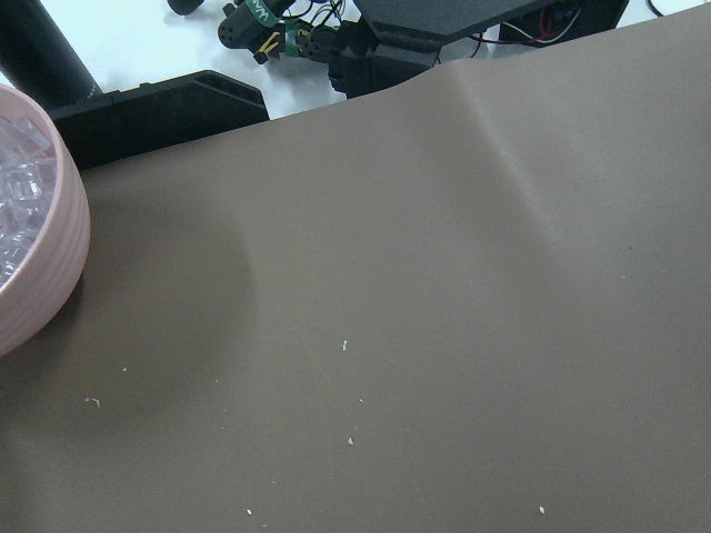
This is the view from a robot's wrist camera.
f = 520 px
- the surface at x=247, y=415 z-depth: 32 cm
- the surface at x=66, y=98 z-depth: 54 cm
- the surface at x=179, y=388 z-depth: 33 cm
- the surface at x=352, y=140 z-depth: 41 cm
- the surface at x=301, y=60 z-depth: 60 cm
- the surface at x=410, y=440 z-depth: 31 cm
